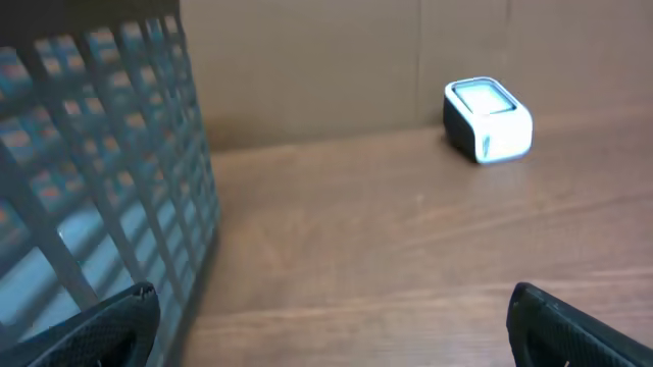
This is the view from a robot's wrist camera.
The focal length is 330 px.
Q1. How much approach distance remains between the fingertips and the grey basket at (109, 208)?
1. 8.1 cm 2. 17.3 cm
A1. 1

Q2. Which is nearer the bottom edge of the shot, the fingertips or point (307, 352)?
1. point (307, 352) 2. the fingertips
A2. 1

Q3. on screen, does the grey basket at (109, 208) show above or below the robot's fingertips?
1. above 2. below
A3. 1

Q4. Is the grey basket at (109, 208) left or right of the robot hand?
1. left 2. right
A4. 1

